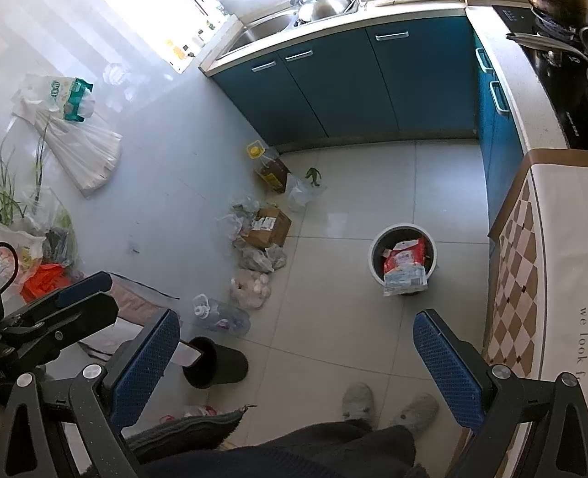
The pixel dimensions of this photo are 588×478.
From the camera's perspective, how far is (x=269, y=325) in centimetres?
134.3

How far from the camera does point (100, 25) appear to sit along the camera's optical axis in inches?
28.24

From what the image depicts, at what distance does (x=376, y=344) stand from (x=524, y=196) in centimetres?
85.1

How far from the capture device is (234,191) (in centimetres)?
145.3

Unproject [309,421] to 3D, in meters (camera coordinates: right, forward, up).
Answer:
(0.066, 1.050, -0.791)

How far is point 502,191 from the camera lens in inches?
25.76

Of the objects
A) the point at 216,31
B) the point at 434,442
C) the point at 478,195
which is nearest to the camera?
the point at 434,442

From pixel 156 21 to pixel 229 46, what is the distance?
465 millimetres

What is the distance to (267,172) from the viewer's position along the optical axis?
1.51 metres

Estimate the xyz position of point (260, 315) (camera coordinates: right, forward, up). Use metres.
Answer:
(-0.166, 1.388, -0.386)

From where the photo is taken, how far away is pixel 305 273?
4.479 feet

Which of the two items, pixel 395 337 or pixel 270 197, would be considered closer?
pixel 395 337

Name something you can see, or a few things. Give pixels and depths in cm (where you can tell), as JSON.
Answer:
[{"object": "clear plastic bottle", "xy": [220, 316]}, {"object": "tipped black cup", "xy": [218, 366], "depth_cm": 110.8}, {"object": "round grey trash bin", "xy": [374, 249], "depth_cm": 100.8}, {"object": "cardboard box", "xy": [268, 226], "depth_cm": 141.8}]

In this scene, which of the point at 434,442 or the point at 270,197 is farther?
the point at 270,197

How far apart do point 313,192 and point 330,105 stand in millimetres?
481

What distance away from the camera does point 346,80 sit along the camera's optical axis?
43.53 inches

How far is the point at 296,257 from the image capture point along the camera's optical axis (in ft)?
4.68

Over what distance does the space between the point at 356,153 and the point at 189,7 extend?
1279 millimetres
